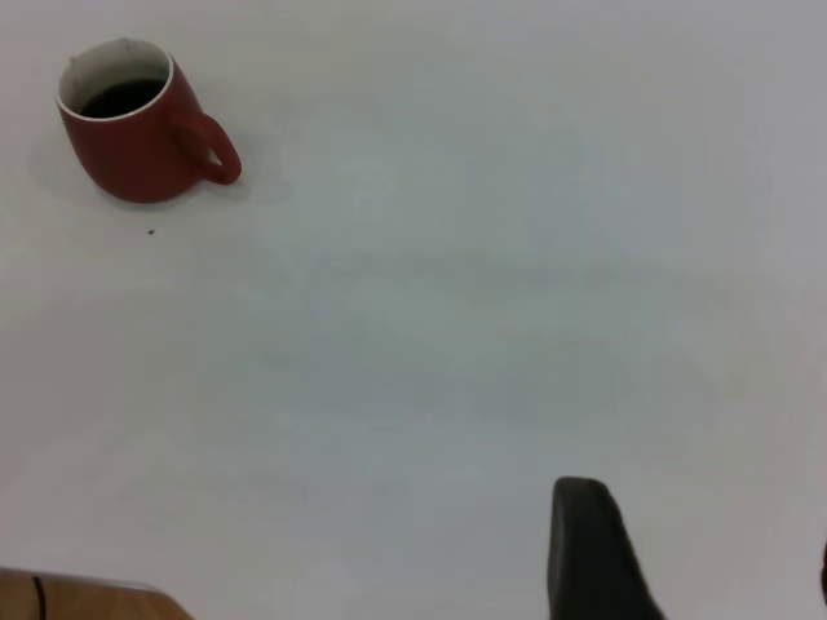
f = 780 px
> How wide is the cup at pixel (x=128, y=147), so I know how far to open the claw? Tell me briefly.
I'd estimate 8.2 centimeters.
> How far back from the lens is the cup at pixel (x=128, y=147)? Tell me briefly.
About 47.2 centimeters.
